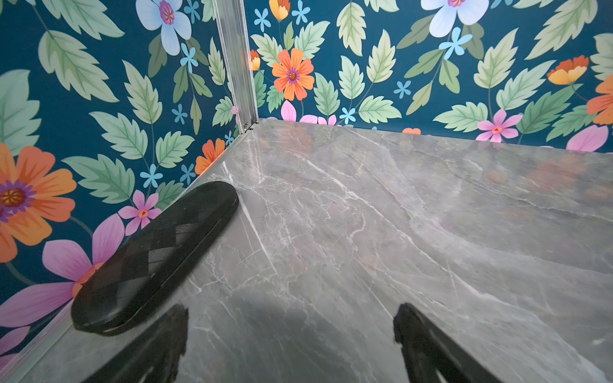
Prompt: Along the line the hand is pointing, how far ahead of the fingertips does the black oval hard case located at (155, 259) lie? Reply in plain English.
Response: I'd say 74 mm.

Prompt: The black oval hard case located at (155, 259), left of the hand or right of it? Reply in plain English.
Response: Left for the black oval hard case located at (155, 259).

